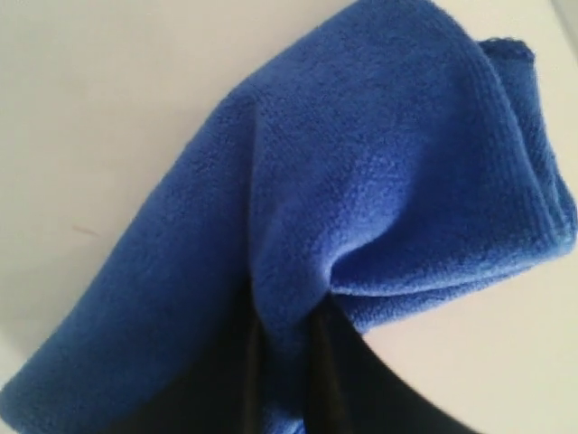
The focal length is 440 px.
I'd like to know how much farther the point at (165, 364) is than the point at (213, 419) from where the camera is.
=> About 4.5cm
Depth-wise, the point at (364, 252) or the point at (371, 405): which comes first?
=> The point at (371, 405)
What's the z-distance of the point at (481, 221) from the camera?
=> About 10.7cm
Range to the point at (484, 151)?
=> About 10.6cm
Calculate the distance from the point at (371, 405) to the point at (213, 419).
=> About 2.4cm
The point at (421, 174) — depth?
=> About 11.0cm
